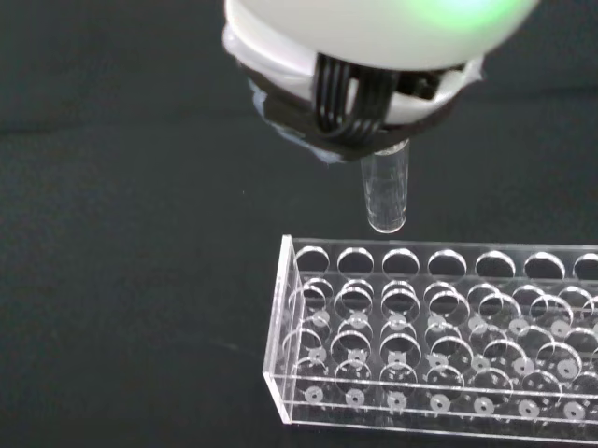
In camera coordinates, the spot at (165, 184) has a depth of 44.1 centimeters.
In camera coordinates, the spot at (187, 384) has a depth of 34.6 centimeters.
In camera coordinates, the spot at (288, 261) has a depth of 30.6 centimeters.
In camera coordinates, the spot at (325, 309) has a depth of 35.6 centimeters.
In camera coordinates, the spot at (121, 166) has a depth of 45.6 centimeters.
In camera coordinates, the spot at (30, 75) has a depth of 53.5 centimeters.
The distance between the lens and the spot at (192, 92) is 49.9 centimeters.
Taking depth into account, the spot at (288, 261) and the spot at (30, 75) are 37.1 centimeters apart.
